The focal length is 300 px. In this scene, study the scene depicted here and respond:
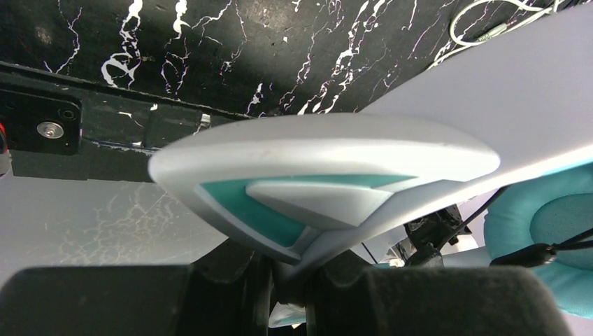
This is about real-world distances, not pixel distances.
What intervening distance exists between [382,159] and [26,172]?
39.8 centimetres

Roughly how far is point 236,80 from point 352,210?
278 millimetres

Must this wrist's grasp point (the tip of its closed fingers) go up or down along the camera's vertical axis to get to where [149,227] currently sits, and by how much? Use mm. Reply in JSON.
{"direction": "down", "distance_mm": 68}

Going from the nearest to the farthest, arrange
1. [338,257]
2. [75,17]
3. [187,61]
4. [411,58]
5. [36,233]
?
[338,257] → [75,17] → [187,61] → [411,58] → [36,233]

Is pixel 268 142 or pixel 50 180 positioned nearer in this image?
pixel 268 142

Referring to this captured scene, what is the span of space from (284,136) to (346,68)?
31.5 cm

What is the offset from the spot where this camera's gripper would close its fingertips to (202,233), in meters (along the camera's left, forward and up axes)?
(0.146, 0.357, -0.087)

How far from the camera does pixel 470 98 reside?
0.060 meters

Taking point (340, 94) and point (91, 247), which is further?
point (91, 247)

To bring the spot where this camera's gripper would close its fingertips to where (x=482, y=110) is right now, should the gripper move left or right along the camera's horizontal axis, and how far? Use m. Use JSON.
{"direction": "right", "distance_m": 0.040}

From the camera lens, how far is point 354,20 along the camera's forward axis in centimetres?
30.1

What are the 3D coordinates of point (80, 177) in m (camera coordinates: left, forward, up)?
(0.242, 0.344, -0.007)

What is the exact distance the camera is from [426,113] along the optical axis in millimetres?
64

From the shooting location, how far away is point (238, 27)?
0.894 feet

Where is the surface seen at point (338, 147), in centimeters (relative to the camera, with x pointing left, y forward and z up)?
(-0.8, 5.3, 0.4)

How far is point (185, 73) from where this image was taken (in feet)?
0.950

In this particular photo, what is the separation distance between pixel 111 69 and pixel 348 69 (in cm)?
24.0

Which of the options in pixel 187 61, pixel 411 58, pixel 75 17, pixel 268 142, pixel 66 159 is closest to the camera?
pixel 268 142

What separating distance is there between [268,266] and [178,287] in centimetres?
6.9

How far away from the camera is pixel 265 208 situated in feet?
0.208

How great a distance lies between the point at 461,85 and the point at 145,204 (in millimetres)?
424

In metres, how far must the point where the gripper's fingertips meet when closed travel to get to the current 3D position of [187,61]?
0.202

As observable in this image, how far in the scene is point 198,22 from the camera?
10.17 inches

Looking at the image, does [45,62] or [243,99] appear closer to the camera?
[45,62]

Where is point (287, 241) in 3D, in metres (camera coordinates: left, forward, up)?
(0.001, 0.075, -0.017)

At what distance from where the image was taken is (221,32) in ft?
0.888

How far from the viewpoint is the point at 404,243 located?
0.826 meters
